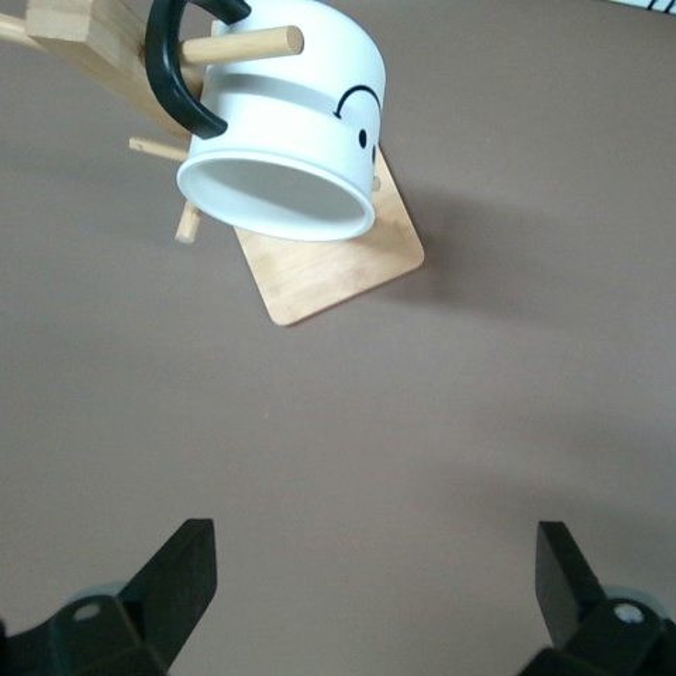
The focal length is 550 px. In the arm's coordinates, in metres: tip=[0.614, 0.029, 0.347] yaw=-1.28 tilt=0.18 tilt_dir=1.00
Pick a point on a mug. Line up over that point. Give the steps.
Mug: at (285, 127)
Where the gripper would land: (444, 426)
Error right in the image ≈ -0.044 m
Error up in the image ≈ 0.155 m
Image right, in the arm's axes = (cos(yaw), sin(yaw)) = (cos(-1.28), sin(-1.28)) = (0.287, -0.958)
Image up, in the arm's axes = (-sin(yaw), cos(yaw)) = (0.958, 0.287)
Move = error right × image right + error up × image up = -0.044 × (0.287, -0.958) + 0.155 × (0.958, 0.287) = (0.136, 0.087) m
New position = tip + move = (0.614, 0.029) + (0.136, 0.087) = (0.750, 0.116) m
Distance to move = √(0.136² + 0.087²) = 0.161 m
Lined up before the move (within 0.02 m)? 0.161 ≥ 0.02, so no
